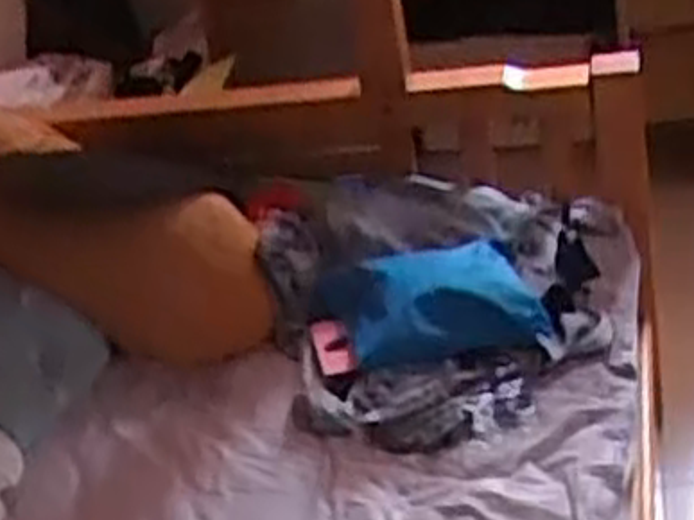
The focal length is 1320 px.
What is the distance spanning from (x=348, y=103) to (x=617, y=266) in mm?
478

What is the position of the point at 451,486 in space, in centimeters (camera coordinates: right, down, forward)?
(12.9, 28.1, 164.2)

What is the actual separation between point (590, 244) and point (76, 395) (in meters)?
0.80

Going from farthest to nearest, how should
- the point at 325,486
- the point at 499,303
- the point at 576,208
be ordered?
the point at 576,208, the point at 499,303, the point at 325,486

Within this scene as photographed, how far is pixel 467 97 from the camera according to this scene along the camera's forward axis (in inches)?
83.12

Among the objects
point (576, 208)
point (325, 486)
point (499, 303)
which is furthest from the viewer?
point (576, 208)

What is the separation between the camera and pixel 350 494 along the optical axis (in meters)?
1.65

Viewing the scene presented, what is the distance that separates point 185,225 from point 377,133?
450 millimetres

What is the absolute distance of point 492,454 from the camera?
1700 millimetres

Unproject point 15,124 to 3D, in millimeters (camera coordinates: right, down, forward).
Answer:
(-534, -218, 2095)

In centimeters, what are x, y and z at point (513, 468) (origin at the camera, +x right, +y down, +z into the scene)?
(21.0, 26.4, 167.7)

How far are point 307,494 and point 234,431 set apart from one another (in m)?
0.18

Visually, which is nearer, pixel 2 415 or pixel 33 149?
pixel 2 415

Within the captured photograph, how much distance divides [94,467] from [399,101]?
2.602 feet

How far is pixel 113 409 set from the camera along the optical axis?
1862 millimetres

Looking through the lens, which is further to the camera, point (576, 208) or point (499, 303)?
point (576, 208)

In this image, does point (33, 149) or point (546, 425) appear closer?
point (546, 425)

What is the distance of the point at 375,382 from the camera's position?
5.776 feet

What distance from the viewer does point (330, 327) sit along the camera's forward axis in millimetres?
1852

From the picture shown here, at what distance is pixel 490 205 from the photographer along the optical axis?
202.1 centimetres

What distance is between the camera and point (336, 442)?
1.72 metres

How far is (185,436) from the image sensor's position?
1.75 m

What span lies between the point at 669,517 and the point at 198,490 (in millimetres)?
1091
